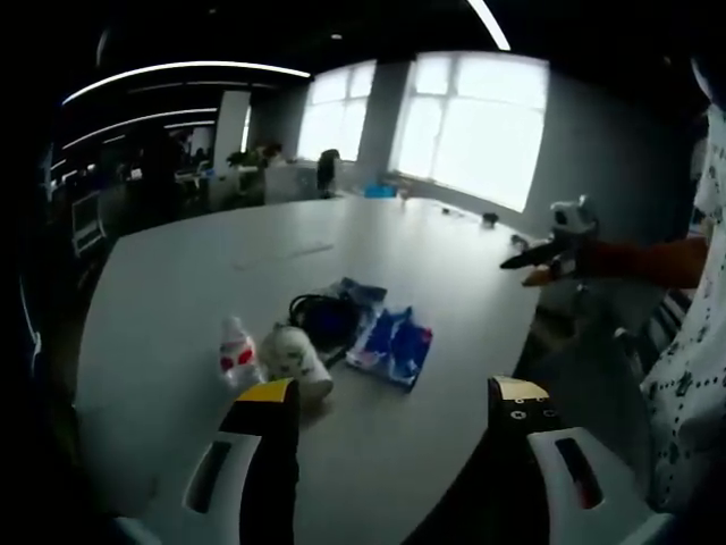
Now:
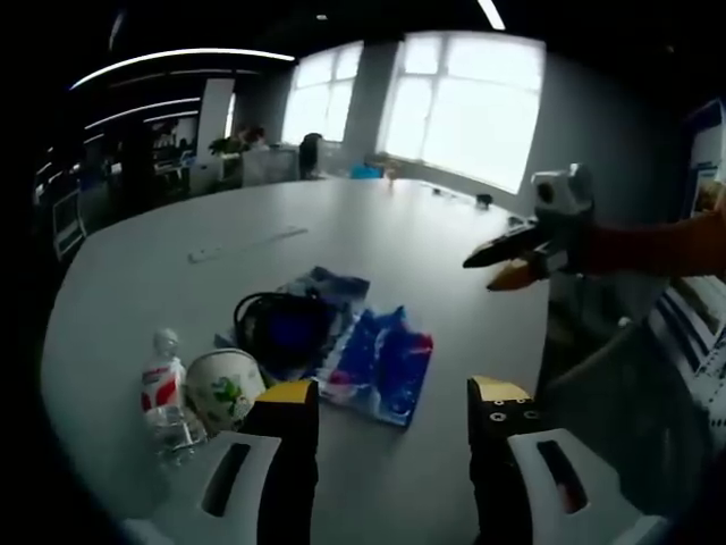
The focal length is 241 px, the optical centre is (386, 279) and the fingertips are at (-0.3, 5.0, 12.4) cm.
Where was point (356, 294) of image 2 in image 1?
[377, 298]
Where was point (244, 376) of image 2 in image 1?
[306, 344]
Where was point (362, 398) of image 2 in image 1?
[382, 364]
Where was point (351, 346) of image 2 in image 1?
[374, 333]
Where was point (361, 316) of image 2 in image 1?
[381, 313]
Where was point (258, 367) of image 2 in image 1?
[310, 342]
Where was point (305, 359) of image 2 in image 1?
[342, 340]
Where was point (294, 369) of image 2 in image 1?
[335, 347]
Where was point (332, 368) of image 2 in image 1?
[361, 346]
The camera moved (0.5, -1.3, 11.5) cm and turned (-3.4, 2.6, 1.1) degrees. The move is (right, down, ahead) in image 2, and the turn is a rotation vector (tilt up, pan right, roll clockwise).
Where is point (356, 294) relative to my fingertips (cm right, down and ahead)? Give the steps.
Match in image 1: (377, 298)
Lens distortion: small
With the camera's turn undone = (377, 298) rotated by (3.4, -2.6, -1.1) degrees = (366, 284)
Disparity in x = 366 - 356 = 10 px
Pixels from centre = 366 - 386 = -20 px
Depth = (focal length × move right - pixels from centre × move ahead) / disparity = (241 × 0.5 - (-20) × 11.5) / 10 = (120.5 - (-230)) / 10 = 350.5 / 10 = 35.0 cm
Right of the camera = (x - centre x) × depth / focal length = (356 - 386) × 35.0 / 241 = -4.4 cm
Down from the camera = (y - centre y) × depth / focal length = (294 - 279) × 35.0 / 241 = 2.2 cm
Offset = (right, down, depth) - fingertips = (-4.4, 2.2, 35.0) - (-0.3, 5.0, 12.4) = (-4.1, -2.8, 22.6) cm
Would closing now pinch that exact spot? no
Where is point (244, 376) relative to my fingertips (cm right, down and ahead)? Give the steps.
Match in image 1: (306, 344)
Lens distortion: too large to triangulate
Depth ≈ 15.6 cm
Right of the camera ≈ -11.4 cm
Down from the camera ≈ 7.7 cm
Offset = (right, down, depth) - fingertips = (-11.4, 7.7, 15.6) - (-0.3, 5.0, 12.4) = (-11.1, 2.7, 3.2) cm
Would closing now pinch that exact spot? no
